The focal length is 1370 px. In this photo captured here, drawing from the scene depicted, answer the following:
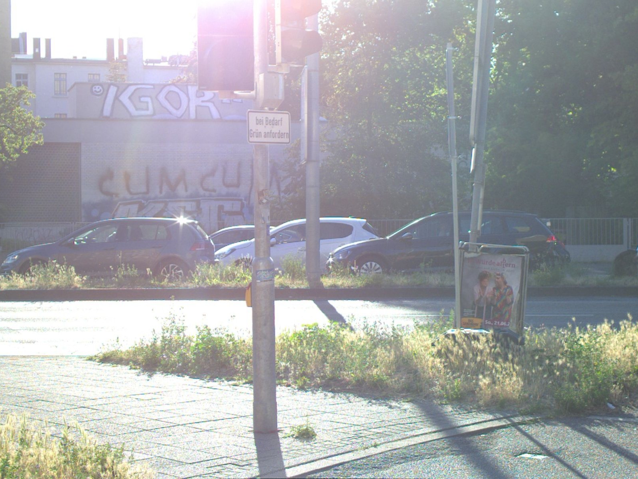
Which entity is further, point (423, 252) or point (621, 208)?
point (621, 208)

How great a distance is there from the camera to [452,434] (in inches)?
379

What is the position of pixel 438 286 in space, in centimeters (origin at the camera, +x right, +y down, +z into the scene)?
(201, 79, 2291)

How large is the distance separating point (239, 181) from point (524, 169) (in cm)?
1081

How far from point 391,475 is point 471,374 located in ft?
11.6

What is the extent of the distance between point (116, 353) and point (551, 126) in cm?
3948

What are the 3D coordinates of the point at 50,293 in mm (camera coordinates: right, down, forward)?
(-4494, 893, 22821)

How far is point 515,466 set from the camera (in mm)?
8575

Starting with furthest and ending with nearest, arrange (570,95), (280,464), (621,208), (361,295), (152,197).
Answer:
(570,95) > (152,197) > (621,208) > (361,295) > (280,464)

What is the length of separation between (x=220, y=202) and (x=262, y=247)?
69.5 ft

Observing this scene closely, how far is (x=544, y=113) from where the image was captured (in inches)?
2079

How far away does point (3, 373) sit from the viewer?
13.3 metres

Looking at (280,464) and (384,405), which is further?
(384,405)

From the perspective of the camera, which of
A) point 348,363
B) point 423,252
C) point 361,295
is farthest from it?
point 423,252

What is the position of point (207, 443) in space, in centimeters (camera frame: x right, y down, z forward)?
(-75, 136, 920)

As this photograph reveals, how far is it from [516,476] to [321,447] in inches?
56.8

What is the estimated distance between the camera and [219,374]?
42.8ft

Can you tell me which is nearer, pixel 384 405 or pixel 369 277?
pixel 384 405

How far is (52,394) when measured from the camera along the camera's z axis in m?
11.5

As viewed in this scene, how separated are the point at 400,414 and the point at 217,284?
12882 mm

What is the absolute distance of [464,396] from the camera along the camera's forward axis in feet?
36.1

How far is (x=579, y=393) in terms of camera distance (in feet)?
35.1

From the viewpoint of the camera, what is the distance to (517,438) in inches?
377
